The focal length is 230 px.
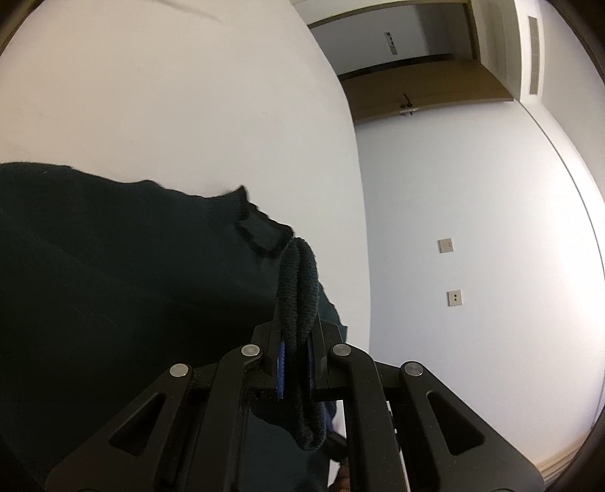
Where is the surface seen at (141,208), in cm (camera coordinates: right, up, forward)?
(-11.4, 2.6, 14.3)

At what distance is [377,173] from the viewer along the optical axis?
78.99 inches

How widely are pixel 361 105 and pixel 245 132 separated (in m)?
2.609

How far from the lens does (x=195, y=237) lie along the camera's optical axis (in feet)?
0.621

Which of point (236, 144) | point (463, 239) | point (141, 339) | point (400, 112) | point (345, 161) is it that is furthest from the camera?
point (400, 112)

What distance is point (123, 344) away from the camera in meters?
0.113

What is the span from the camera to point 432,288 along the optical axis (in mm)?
1393

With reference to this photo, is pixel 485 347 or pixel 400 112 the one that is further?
pixel 400 112

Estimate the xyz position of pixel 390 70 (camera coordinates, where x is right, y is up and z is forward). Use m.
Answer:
(1.195, 2.226, 2.224)

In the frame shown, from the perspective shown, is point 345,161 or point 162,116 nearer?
point 162,116

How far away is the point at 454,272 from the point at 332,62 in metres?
3.236

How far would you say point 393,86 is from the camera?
2125 mm

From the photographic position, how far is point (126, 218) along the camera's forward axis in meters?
0.131

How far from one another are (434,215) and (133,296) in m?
1.881

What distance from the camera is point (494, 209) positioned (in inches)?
51.87

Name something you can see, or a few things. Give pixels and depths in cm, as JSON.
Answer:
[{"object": "small dark green knit garment", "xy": [112, 284], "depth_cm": 11.6}, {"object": "white table", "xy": [169, 94], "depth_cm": 17.6}]

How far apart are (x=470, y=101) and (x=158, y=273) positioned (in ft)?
9.271

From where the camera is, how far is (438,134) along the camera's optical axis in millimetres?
1805
